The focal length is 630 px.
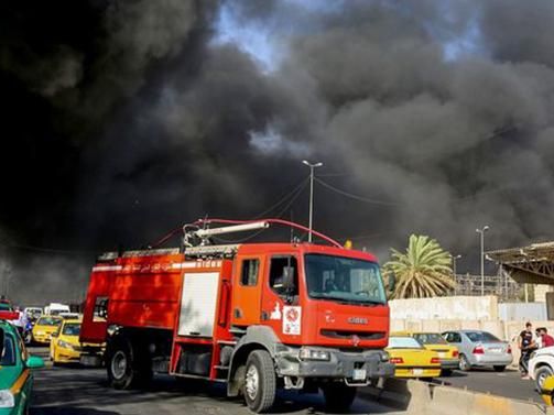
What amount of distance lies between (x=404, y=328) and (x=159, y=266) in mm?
25781

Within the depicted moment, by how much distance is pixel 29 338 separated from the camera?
32.3 metres

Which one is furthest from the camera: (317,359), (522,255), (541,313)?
(541,313)

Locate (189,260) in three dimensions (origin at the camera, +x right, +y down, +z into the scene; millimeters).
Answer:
(-1714, 1043, 12271)

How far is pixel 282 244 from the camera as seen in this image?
10.8m

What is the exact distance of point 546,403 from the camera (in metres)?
10.7

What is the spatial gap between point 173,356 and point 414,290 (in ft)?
157

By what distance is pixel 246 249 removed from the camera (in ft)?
37.2

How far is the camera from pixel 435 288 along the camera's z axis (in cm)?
5755

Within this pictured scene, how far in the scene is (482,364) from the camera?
74.7 ft

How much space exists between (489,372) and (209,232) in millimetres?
13924

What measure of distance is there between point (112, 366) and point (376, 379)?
19.9 feet

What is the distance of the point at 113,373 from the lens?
13.4 metres

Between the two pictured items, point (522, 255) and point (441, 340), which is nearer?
point (441, 340)

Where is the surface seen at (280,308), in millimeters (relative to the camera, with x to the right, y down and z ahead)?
(52, 1663, 10286)

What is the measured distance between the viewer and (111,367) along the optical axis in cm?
1352

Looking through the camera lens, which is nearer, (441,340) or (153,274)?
(153,274)

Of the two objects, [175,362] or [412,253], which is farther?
[412,253]

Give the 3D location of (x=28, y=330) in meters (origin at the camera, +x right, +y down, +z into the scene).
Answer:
(-13.26, 6.58, 32.84)

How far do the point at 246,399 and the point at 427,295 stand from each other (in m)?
49.6

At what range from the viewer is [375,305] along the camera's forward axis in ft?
35.2

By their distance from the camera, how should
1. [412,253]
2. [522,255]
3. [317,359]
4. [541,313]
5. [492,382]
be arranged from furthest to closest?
[412,253] → [541,313] → [522,255] → [492,382] → [317,359]

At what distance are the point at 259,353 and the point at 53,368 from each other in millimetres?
10432
